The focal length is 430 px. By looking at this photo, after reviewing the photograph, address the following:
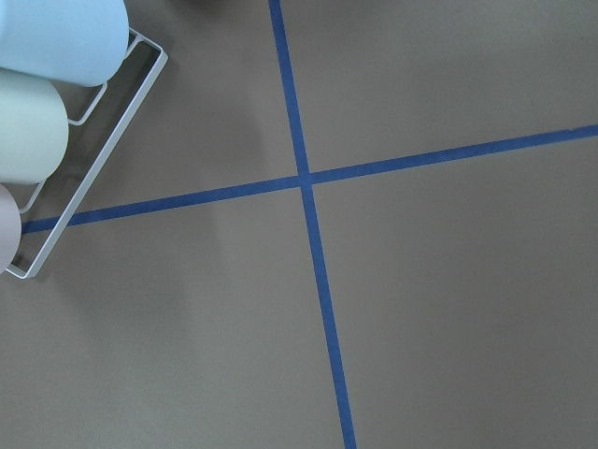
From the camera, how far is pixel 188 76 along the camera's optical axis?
37.6 cm

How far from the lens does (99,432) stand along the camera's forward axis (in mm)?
373

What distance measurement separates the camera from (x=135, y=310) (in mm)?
374

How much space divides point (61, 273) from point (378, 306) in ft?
0.902

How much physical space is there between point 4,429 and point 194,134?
30.4 centimetres

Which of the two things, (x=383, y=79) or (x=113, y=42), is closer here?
(x=113, y=42)

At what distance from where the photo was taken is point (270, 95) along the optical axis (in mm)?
376

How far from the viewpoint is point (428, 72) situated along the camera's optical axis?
1.234ft

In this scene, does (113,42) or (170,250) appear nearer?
(113,42)

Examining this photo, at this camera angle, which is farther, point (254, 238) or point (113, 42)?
point (254, 238)

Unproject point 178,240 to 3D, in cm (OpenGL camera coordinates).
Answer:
(-10.4, -1.2, -37.5)

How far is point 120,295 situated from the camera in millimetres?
374

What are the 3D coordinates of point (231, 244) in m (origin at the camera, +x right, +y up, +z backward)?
(-0.059, -0.015, -0.375)

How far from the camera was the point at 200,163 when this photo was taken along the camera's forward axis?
375 millimetres

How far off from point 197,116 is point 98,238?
0.445 feet

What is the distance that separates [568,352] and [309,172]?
272mm

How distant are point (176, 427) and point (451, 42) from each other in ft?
1.340

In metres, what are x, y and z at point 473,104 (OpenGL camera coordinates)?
(0.150, 0.106, -0.376)

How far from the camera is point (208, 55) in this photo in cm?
37.6

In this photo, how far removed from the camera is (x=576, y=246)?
37.5 centimetres

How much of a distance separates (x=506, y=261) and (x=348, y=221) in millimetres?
141
